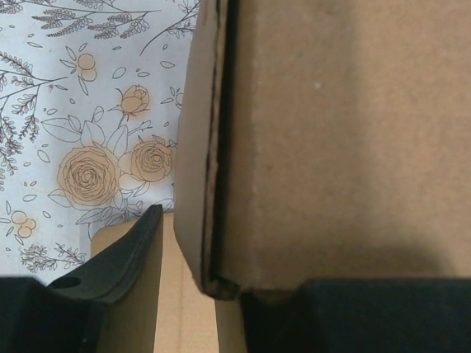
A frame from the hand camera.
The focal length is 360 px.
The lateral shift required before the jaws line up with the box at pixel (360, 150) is 0.035 metres to the right.
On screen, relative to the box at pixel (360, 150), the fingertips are lower.
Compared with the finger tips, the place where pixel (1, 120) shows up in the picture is higher.
